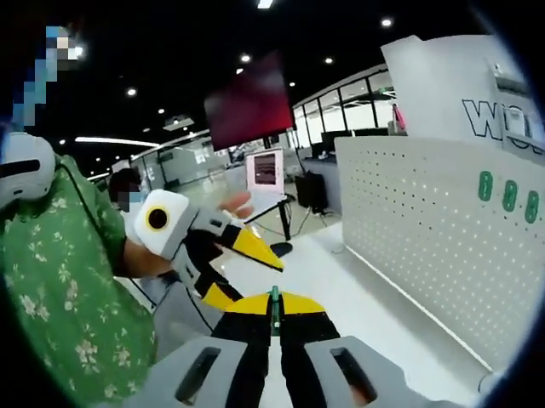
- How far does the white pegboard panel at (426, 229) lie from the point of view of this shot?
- About 26.0 cm
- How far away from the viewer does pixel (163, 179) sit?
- About 470.6 cm
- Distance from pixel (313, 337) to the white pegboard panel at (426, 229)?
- About 34.5 cm
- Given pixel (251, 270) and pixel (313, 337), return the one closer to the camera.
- Pixel (313, 337)
